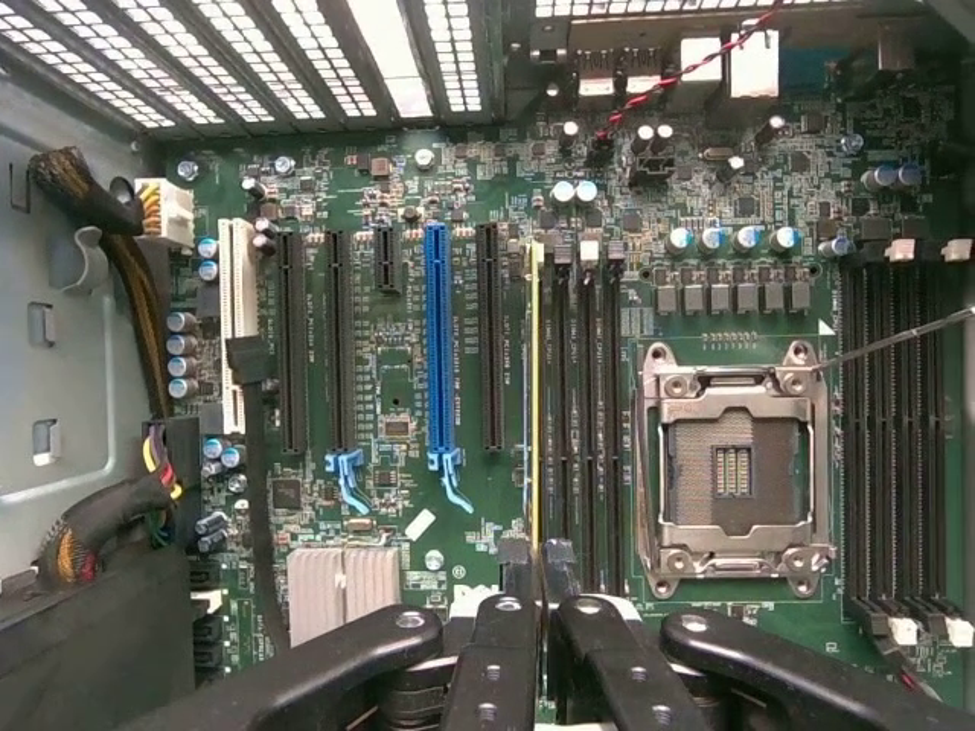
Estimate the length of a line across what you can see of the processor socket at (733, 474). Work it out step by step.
Physical size: about 8.4 cm
Opposite edges: (731, 367), (736, 577)
Size in pixels = sqrt((736 - 731)^2 + (577 - 367)^2) = 210 px
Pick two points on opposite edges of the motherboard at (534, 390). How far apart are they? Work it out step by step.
Physical size: about 32.1 cm
Opposite edges: (177, 403), (958, 375)
Size in pixels = sqrt((958 - 177)^2 + (403 - 375)^2) = 782 px
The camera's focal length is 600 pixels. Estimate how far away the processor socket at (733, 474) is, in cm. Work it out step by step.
Distance from the camera = focal length * physical size / size in pixels = 600 * 8.4 / 210 = 24.0 cm
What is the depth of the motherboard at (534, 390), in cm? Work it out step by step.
Distance from the camera = focal length * physical size / size in pixels = 600 * 32.1 / 782 = 24.6 cm
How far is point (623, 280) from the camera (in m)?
0.243
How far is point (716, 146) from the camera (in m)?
0.240
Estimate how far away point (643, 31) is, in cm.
21.4
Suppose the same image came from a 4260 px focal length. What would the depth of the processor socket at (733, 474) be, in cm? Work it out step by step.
Distance from the camera = focal length * physical size / size in pixels = 4260 * 8.4 / 210 = 170.4 cm
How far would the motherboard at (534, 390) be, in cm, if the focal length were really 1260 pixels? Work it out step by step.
Distance from the camera = focal length * physical size / size in pixels = 1260 * 32.1 / 782 = 51.7 cm
